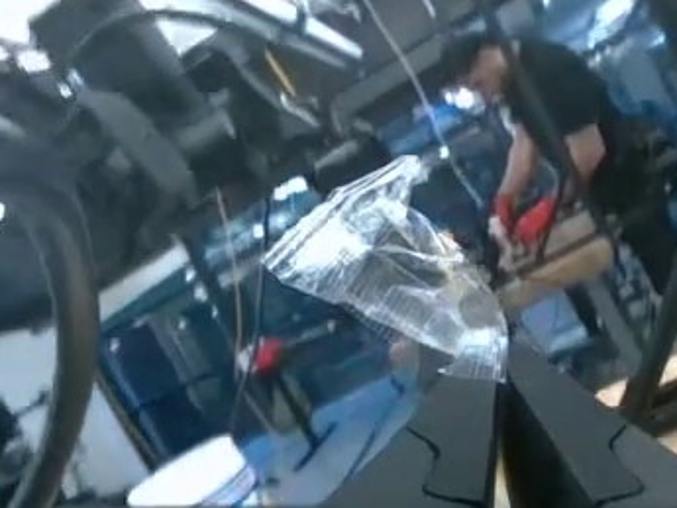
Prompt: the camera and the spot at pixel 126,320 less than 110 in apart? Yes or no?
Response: no

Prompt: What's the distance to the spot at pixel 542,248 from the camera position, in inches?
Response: It's 78.5 in away.

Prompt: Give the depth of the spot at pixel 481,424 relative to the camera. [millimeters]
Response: 73 mm.

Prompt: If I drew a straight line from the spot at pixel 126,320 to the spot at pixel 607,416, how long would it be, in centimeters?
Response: I get 560.8 cm.

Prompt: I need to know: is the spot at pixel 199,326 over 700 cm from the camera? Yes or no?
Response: no

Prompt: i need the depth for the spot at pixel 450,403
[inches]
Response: Estimated at 3.1 in.

